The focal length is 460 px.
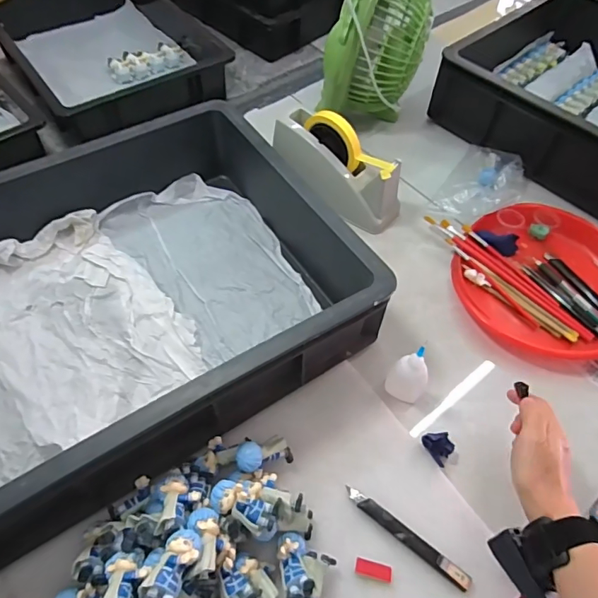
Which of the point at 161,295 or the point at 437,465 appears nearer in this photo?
the point at 437,465

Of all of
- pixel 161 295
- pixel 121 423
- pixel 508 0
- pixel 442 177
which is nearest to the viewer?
pixel 121 423

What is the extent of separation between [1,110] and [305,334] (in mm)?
677

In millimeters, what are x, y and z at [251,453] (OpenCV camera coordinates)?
(-47, 153, 454)

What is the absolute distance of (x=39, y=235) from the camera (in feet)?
2.053

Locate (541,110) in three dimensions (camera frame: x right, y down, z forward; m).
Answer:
(0.359, -0.280, 0.682)

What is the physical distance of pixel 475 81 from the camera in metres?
0.737

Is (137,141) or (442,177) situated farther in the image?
(442,177)

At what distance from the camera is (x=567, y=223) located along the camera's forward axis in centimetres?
65.5

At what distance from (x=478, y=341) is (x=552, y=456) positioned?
0.689 ft

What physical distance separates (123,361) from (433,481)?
0.378 meters

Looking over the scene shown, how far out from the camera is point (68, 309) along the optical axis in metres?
0.589

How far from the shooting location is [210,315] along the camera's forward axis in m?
0.590

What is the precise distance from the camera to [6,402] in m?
0.518

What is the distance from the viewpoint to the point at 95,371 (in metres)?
0.541

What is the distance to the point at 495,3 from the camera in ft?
3.473

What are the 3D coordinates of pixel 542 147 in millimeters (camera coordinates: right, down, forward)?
(378, -235, 713)

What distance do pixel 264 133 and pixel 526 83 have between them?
1.665 feet

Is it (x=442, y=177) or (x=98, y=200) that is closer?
(x=98, y=200)

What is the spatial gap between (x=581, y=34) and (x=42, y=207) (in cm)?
104.6

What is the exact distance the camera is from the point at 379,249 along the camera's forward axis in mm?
679

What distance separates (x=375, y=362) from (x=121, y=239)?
396 millimetres

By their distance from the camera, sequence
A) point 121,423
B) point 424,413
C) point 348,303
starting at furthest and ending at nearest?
point 424,413 > point 348,303 > point 121,423
